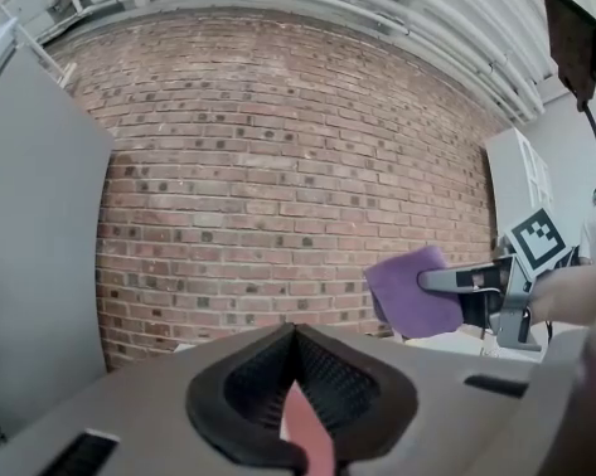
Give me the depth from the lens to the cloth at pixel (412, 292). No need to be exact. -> 25 centimeters.
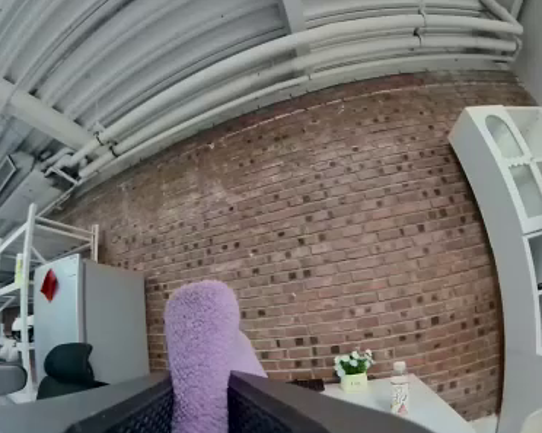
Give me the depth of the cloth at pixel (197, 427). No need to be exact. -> 6 centimeters.
